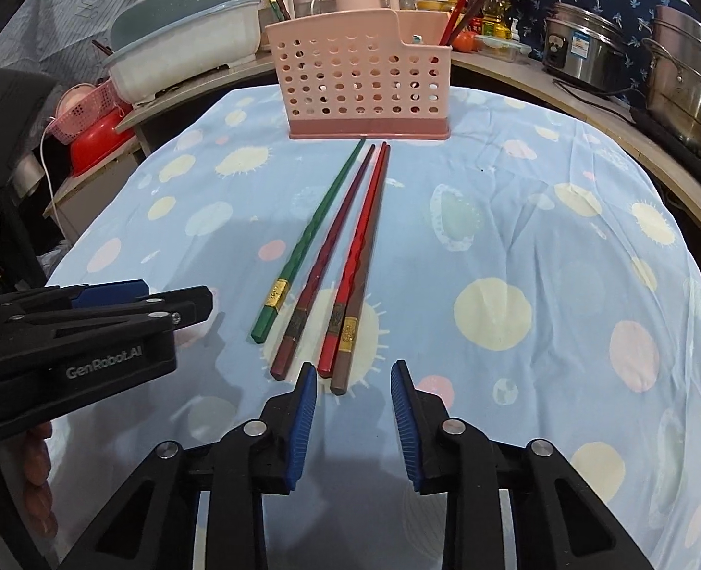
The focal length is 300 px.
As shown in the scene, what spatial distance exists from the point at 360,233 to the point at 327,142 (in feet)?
0.52

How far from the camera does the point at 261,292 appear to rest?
17.5 centimetres

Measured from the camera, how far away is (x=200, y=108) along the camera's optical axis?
534 mm

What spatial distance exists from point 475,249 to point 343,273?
86mm

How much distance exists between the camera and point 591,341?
0.421ft

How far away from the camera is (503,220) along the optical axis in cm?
19.3

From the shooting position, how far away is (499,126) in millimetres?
293

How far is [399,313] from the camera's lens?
0.16 metres

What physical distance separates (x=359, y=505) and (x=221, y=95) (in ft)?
2.39

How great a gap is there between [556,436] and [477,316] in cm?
7.7

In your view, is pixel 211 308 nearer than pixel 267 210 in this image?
Yes

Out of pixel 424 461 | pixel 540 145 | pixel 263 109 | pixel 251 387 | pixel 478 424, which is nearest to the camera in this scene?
pixel 424 461

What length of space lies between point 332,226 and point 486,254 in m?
0.10

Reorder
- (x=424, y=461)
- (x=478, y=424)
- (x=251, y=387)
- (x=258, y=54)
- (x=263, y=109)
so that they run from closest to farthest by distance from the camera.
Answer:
(x=424, y=461), (x=478, y=424), (x=251, y=387), (x=263, y=109), (x=258, y=54)

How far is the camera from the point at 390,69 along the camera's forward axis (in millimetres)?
232

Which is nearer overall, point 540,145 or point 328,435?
point 328,435

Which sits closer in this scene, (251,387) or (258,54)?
(251,387)

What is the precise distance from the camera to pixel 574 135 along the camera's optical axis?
0.28 metres

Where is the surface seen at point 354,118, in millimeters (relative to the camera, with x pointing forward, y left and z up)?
(283, -3, 177)

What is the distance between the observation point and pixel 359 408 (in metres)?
0.13

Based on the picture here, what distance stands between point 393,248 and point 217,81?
1.887 ft

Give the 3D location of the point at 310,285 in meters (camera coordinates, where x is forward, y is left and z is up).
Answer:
(0.170, 0.023, 0.000)

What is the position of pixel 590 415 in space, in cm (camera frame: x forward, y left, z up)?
(10.4, -12.2, -6.5)
